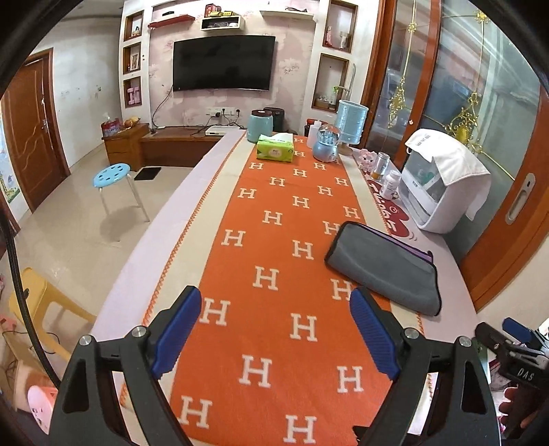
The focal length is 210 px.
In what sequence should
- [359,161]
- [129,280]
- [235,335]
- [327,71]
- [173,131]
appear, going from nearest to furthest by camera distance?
[235,335], [129,280], [359,161], [327,71], [173,131]

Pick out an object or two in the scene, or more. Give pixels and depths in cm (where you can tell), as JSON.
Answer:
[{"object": "stool", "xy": [112, 176], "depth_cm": 109.3}, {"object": "glass door", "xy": [487, 103]}, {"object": "folded grey towel", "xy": [386, 266], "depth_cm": 42.2}]

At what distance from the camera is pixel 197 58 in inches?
60.46

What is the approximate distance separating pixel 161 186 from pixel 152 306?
73.21 inches

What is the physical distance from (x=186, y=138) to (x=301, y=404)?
2255 millimetres

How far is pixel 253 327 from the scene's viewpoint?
31.2cm

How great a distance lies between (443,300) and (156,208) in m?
1.917

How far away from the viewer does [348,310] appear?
350 mm

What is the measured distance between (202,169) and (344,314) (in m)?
0.595

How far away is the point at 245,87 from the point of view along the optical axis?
70.54 inches

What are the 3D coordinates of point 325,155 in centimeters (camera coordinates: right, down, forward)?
(20.6, -30.3, 77.4)

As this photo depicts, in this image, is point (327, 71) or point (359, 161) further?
point (327, 71)

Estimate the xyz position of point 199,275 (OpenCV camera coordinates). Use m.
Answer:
(-0.137, 0.079, 0.370)

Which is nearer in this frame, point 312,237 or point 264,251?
point 264,251

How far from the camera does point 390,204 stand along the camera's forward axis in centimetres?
64.1

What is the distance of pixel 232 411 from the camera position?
0.209m

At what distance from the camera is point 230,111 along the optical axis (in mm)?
2019

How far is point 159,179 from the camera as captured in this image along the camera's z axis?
6.282 ft
